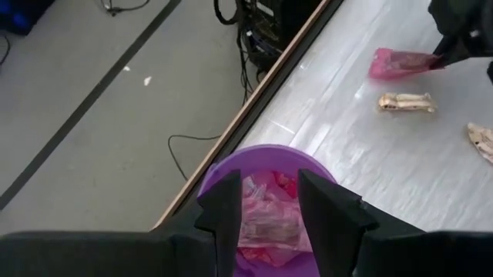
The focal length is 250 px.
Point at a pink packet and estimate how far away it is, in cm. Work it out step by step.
Pixel: (396, 65)
Edge pixels: (401, 77), (405, 52)
Span in the image = √((405 − 401)² + (77 − 52)²) = 25 px
Real span ≈ 3.7 cm
Depth = focal length × real span / span in the image = 250 × 3.7 / 25 = 37.0 cm
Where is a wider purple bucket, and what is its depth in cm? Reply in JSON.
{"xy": [267, 157], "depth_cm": 27.3}
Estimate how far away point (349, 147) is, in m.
0.354
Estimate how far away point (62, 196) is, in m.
1.301
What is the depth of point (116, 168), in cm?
130.3
